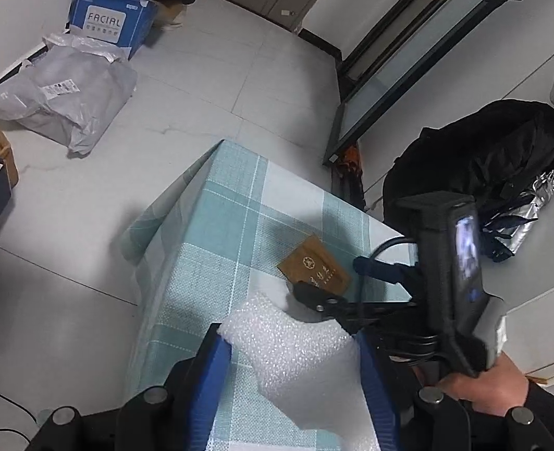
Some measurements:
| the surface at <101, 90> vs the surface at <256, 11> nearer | the surface at <101, 90> |
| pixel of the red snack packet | not in this picture |
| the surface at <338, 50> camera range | 219.9 centimeters |
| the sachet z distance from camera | 30.8 centimeters |
